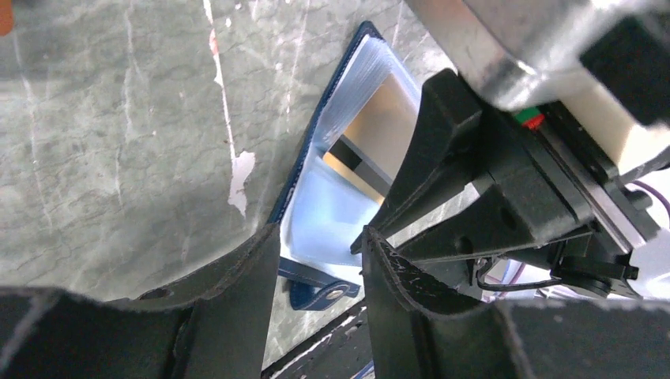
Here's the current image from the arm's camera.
<question>Distance, the spot at pixel column 222, row 349 to the snap strap at column 325, row 290 (m)? Digits only.</question>
<answer>0.144</answer>
<question>Distance, the spot at pixel column 389, row 347 to the spot at pixel column 608, row 218 (m)? Digits only.</question>
<answer>0.074</answer>
<question>Distance, the spot at pixel column 127, row 58 to the spot at pixel column 470, row 239 (m)? Digits only.</question>
<answer>0.147</answer>
<question>Distance, the spot at pixel column 27, row 269 to the spot at pixel column 108, row 165 (m)? Digits only.</question>
<answer>0.045</answer>
<question>camera to the snap strap at column 325, row 290 distance pls
Measure in m. Digits only.</question>
<answer>0.209</answer>
<question>The spot at pixel column 222, row 349 or the spot at pixel column 27, row 269: which one is farther away from the camera?</question>
<answer>spot at pixel column 27, row 269</answer>
<question>depth of the spot at pixel column 389, row 347
Measure in m. Digits only.</question>
<answer>0.069</answer>
<question>What's the z-distance of the spot at pixel column 608, row 218 from the camera (m)? Digits only.</question>
<answer>0.094</answer>
